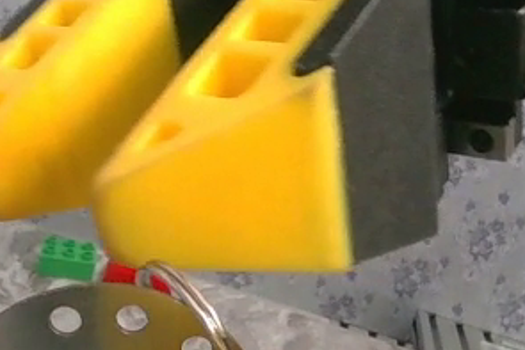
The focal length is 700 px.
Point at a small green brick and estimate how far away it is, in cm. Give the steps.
Pixel: (64, 256)
Edges: (40, 255), (97, 263)
Size in pixels = sqrt((97 - 40)**2 + (263 - 255)**2) = 58 px
True size ~ 4.8 cm
Depth = focal length * true size / size in pixels = 700 * 4.8 / 58 = 57.9 cm
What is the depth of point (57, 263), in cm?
60.2
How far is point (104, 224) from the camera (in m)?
0.101
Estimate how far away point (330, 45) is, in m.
0.102
